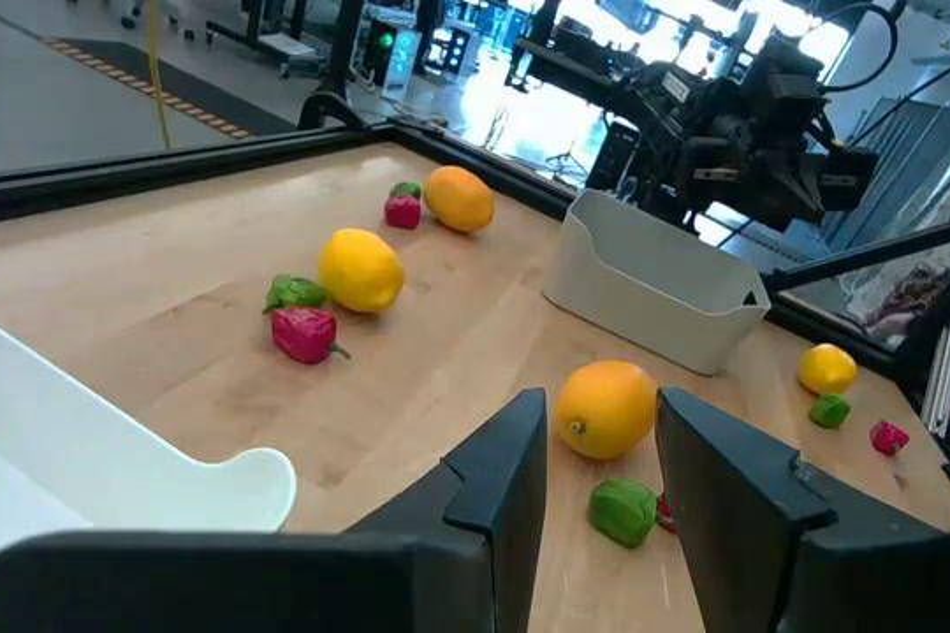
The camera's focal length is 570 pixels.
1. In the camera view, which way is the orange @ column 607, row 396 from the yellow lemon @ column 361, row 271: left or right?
right
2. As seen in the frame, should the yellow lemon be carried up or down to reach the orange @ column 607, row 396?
down
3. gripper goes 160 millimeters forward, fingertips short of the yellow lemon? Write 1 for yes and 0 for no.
1
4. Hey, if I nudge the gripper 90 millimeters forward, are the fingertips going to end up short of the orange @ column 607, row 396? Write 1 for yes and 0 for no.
1
